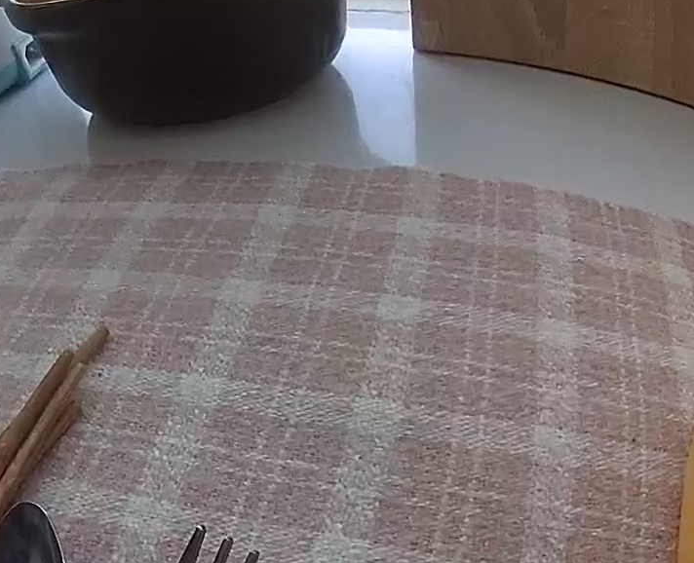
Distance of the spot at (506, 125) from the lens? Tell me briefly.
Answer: 0.260 metres from the camera.
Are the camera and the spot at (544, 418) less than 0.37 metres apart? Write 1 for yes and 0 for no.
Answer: 1
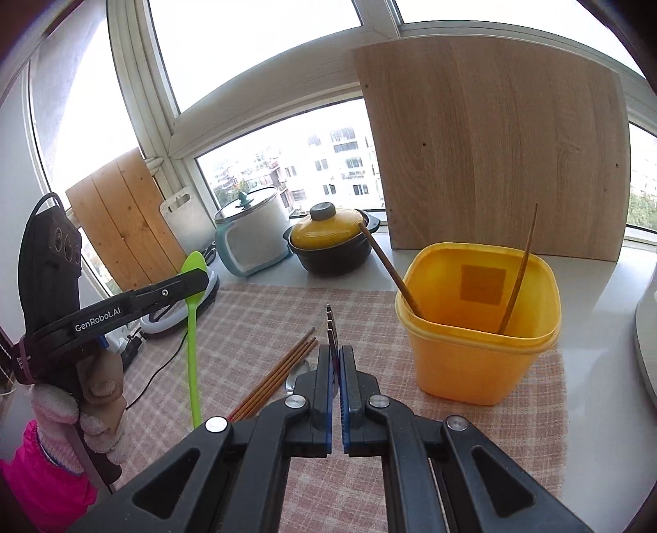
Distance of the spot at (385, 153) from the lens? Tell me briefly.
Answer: 0.397 metres from the camera.
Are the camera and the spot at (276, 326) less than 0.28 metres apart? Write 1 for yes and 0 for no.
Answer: 0
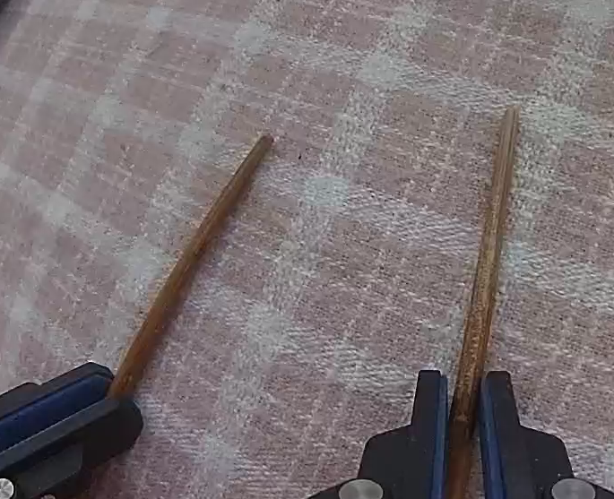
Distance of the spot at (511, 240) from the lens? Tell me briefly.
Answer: 0.125 metres from the camera.
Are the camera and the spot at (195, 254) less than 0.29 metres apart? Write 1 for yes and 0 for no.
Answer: 1
